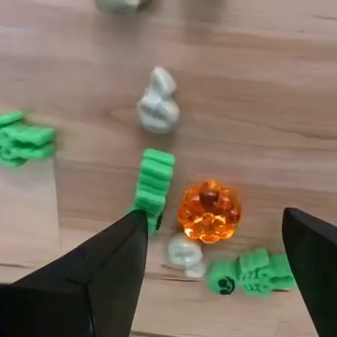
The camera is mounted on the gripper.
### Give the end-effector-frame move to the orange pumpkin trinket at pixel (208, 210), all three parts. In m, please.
0.004 meters to the left, 0.004 meters up and 0.001 meters back to get there.

